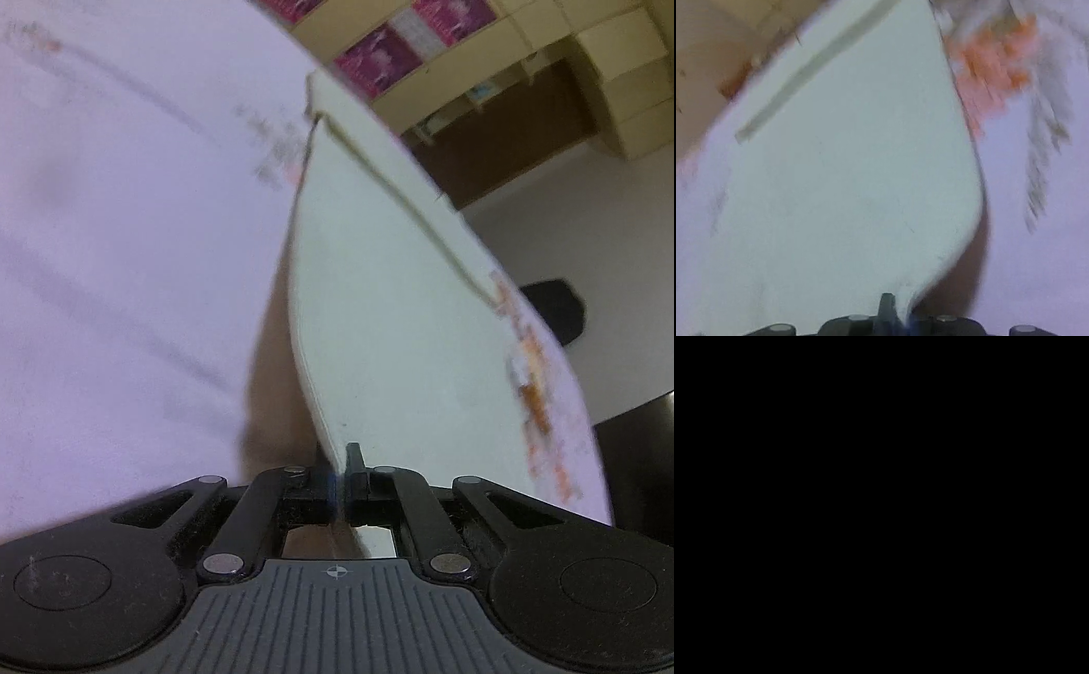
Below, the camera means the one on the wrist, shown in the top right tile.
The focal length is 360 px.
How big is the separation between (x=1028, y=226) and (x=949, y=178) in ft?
0.18

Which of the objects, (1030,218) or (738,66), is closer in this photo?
(1030,218)

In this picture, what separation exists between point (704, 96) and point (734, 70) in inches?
14.16

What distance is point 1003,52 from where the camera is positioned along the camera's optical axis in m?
0.25

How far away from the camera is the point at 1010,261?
6.72 inches

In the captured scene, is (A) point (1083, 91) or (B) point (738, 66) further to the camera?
(B) point (738, 66)

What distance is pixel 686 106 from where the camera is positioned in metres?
1.72

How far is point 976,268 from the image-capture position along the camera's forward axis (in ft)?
0.60

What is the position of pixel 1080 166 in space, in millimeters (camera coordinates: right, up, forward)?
(101, 3, 167)

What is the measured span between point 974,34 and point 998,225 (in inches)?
7.09

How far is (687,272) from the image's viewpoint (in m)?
0.52

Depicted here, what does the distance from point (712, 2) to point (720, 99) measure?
1020mm

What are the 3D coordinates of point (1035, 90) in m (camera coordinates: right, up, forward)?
(0.096, 0.052, 0.215)

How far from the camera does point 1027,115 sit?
209 millimetres

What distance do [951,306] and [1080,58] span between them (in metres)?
0.17

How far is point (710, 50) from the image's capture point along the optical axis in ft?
6.76

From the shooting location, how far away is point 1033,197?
18.0 centimetres

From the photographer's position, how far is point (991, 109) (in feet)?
0.77

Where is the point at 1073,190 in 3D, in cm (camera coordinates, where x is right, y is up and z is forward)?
(9.5, -0.9, 16.4)

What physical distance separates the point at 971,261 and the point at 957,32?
218 millimetres
